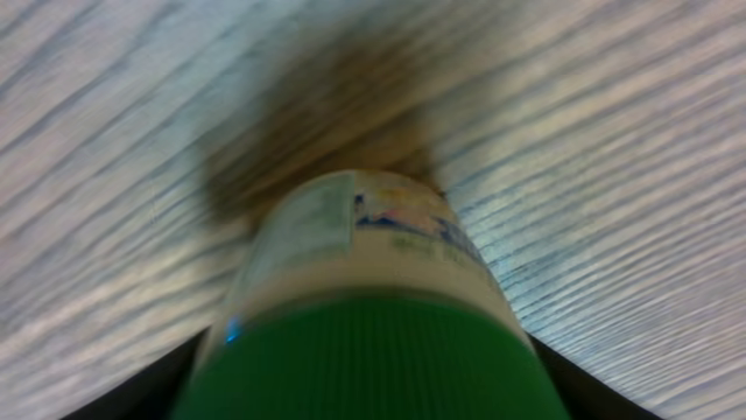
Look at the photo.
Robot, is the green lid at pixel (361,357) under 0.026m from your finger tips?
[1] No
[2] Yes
1
